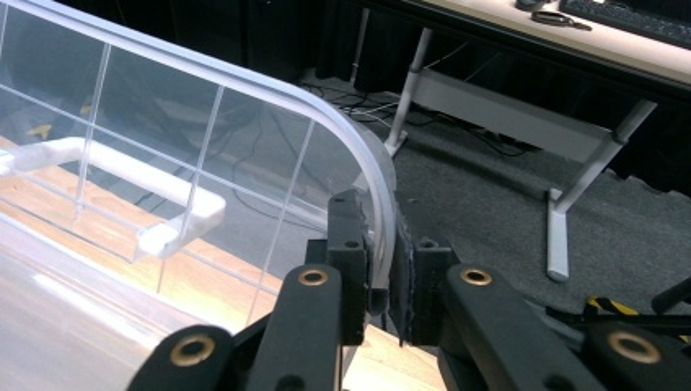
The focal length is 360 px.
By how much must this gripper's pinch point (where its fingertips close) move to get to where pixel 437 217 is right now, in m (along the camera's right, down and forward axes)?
(0.354, 0.079, 1.276)

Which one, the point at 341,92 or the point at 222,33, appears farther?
the point at 341,92

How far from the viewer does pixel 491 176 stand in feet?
5.31

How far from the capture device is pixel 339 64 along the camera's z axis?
1.95 m

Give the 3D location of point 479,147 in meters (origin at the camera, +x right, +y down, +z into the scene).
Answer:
(0.674, -0.240, 1.763)

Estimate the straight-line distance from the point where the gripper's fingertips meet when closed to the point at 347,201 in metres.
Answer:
0.009

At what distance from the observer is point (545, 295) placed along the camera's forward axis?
1216 millimetres

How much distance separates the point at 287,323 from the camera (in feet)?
0.19

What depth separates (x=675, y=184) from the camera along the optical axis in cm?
167.6

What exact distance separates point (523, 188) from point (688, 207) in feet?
2.71

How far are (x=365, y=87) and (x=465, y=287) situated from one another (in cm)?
199.9

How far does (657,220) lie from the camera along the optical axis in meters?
1.57

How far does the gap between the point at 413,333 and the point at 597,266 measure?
159.1 cm

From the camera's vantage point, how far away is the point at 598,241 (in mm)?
1428

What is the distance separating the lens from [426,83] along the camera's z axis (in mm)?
1418

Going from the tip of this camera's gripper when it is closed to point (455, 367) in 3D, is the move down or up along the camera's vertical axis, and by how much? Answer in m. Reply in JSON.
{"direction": "down", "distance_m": 0.029}

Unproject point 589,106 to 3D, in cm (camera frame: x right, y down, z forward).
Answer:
(96.4, -35.1, 138.7)

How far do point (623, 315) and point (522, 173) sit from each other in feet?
2.38

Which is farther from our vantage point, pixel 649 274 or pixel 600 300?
pixel 649 274

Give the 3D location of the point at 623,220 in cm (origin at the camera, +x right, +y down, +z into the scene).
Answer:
(121.9, 11.0, 153.8)

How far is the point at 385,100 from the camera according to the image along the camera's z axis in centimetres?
190.7

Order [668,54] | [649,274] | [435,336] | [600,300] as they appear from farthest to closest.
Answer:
1. [649,274]
2. [600,300]
3. [668,54]
4. [435,336]

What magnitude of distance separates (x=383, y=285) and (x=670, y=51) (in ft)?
3.60

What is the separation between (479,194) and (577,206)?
45.8 cm

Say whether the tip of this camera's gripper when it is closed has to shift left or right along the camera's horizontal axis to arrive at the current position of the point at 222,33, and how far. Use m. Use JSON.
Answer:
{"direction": "left", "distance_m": 0.447}

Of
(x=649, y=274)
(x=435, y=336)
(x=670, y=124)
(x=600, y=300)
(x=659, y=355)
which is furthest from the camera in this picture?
(x=670, y=124)

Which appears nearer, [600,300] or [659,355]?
[659,355]
